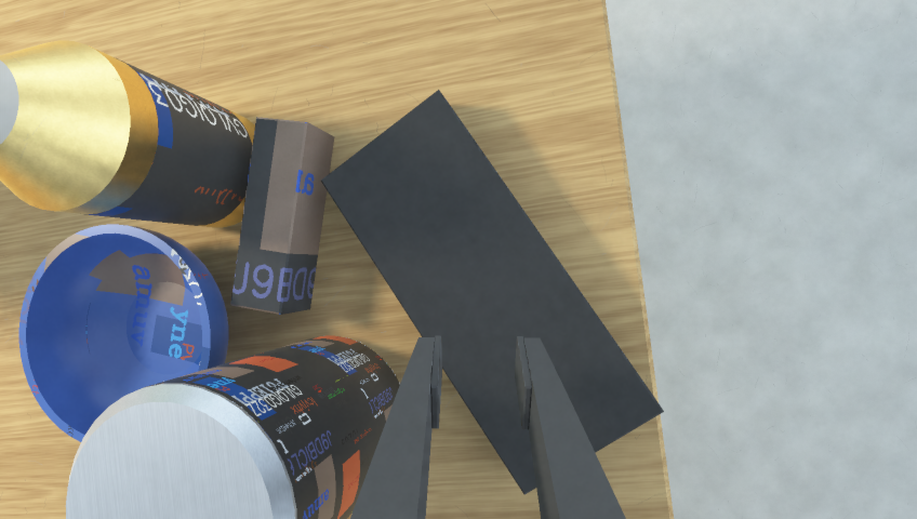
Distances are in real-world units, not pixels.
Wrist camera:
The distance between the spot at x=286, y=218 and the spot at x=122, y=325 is 12.0 cm.
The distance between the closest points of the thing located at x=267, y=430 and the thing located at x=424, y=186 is 2.6 cm.
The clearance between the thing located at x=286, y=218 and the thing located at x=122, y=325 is 0.5 cm.
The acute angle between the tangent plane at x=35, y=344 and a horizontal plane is 88°.
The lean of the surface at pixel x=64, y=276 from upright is 13°.
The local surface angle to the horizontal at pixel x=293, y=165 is 1°.
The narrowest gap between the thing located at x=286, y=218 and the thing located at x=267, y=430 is 1.4 cm.
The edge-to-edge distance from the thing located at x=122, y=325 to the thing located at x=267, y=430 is 1.1 cm.
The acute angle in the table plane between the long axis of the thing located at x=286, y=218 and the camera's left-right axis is 82°.
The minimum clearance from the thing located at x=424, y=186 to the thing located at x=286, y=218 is 0.6 cm.
